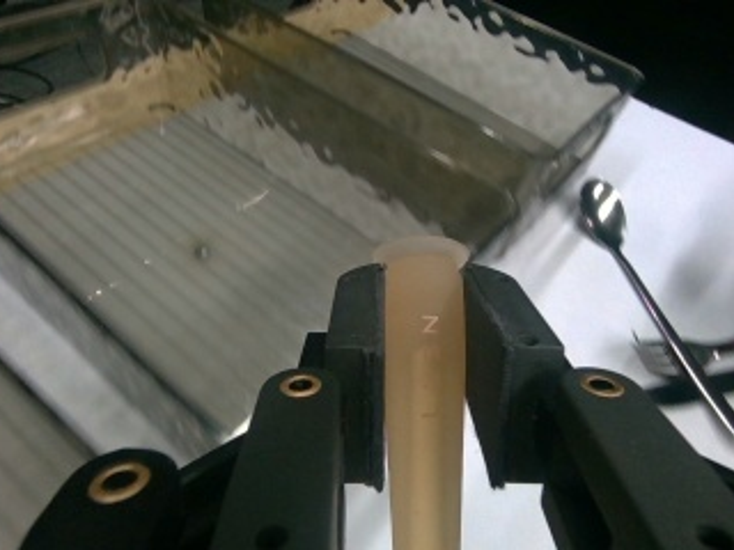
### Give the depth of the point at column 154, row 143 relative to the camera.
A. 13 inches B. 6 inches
A. 13 inches

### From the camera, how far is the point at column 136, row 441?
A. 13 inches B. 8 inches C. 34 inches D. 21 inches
B. 8 inches

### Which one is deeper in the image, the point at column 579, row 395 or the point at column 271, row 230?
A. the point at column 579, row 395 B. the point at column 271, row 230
B. the point at column 271, row 230

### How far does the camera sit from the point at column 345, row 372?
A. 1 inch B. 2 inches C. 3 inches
C. 3 inches

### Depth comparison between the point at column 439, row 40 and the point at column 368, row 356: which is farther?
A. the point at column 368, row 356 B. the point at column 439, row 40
B. the point at column 439, row 40

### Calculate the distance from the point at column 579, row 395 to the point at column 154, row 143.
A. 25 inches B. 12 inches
B. 12 inches

